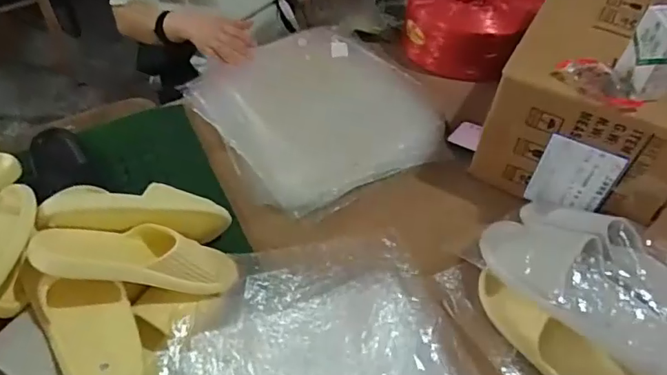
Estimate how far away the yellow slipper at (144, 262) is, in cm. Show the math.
Edge pixels: (29, 241), (236, 266)
True size across the view ≈ 26.9 cm
Size in pixels = √((236 − 29)² + (266 − 241)²) = 209 px
Focal length ≈ 520 px
Distance = focal length × true size ÷ size in pixels = 520 × 26.9 ÷ 209 = 66.9 cm
